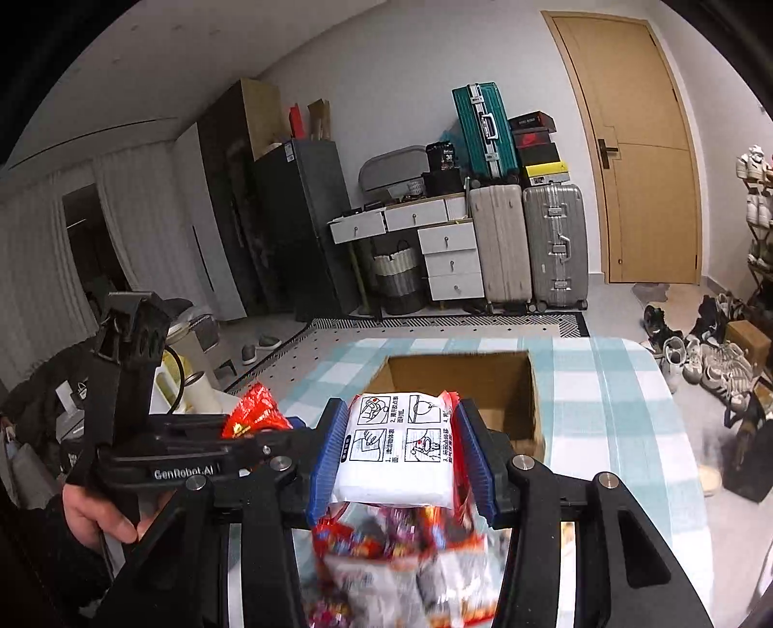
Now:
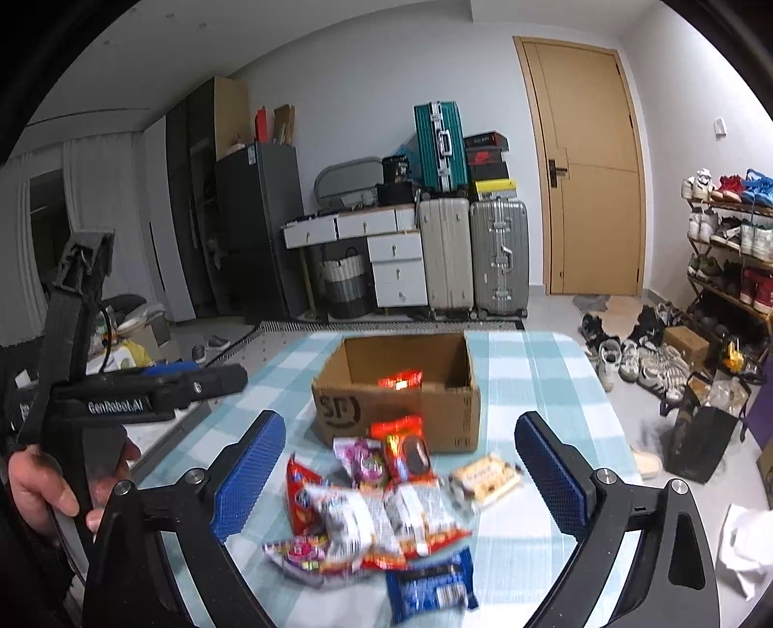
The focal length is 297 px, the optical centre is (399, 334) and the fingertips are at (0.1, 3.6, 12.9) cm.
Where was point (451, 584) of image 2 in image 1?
out of view
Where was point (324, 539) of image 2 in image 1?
[347, 610]
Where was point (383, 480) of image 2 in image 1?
[419, 546]
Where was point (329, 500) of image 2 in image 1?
[351, 579]
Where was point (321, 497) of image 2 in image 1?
[342, 573]
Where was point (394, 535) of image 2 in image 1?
[425, 614]
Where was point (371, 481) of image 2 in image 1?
[407, 543]
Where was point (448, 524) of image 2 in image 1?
[490, 601]
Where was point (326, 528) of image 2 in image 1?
[348, 603]
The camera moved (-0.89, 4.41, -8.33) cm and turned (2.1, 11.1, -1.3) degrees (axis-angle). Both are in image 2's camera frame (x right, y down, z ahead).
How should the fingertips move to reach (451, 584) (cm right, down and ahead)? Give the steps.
In image 1: out of view, so can't triangulate
Depth ≈ 19.2 cm
Right of the camera ≈ 4.6 cm
Down from the camera ≈ 22.5 cm
Offset = (right, down, depth) - fingertips = (4.6, 22.5, 19.2) - (0.1, 3.6, 12.9) = (4.5, 18.9, 6.3) cm
Between the fingers? no
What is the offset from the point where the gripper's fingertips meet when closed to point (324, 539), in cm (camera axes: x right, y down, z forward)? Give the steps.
In image 1: (347, 610)
Lens distortion: too large to triangulate
Depth ≈ 22.9 cm
Right of the camera ≈ -7.2 cm
Down from the camera ≈ 19.8 cm
Offset = (right, down, depth) - fingertips = (-7.2, 19.8, 22.9) - (0.1, 3.6, 12.9) = (-7.3, 16.2, 10.0) cm
Between the fingers? no
